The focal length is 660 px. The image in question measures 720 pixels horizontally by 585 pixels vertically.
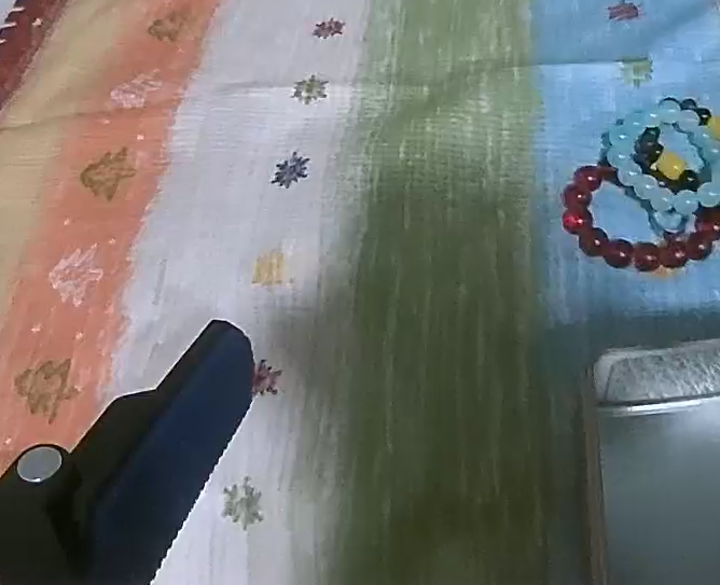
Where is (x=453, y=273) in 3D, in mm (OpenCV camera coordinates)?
(42, -9, 301)

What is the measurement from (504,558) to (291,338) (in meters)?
0.134

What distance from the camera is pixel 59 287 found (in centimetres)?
35.7

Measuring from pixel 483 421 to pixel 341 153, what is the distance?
0.161m

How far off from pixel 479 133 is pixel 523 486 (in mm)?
180

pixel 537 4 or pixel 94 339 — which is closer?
pixel 94 339

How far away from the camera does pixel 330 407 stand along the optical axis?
0.286m

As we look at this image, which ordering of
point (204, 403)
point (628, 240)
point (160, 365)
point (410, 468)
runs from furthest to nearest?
point (160, 365), point (628, 240), point (410, 468), point (204, 403)

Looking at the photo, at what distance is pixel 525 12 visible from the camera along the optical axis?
14.37 inches

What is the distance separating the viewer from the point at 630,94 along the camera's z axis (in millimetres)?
319

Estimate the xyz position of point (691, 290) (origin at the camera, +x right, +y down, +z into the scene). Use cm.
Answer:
(14.6, 0.3, 27.0)

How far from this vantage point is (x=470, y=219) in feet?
1.021

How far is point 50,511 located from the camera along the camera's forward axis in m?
0.075

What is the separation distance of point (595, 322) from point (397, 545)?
128mm

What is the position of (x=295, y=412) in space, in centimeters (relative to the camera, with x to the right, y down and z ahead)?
(-2.9, 5.3, 28.9)

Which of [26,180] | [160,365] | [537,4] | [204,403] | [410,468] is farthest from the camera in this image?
[26,180]

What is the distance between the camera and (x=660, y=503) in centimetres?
23.2

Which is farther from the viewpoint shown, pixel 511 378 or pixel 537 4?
pixel 537 4

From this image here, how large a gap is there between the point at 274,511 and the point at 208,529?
0.033 metres

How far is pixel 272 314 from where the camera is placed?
0.314 m

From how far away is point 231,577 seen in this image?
0.262 metres

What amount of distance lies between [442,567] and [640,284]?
151mm
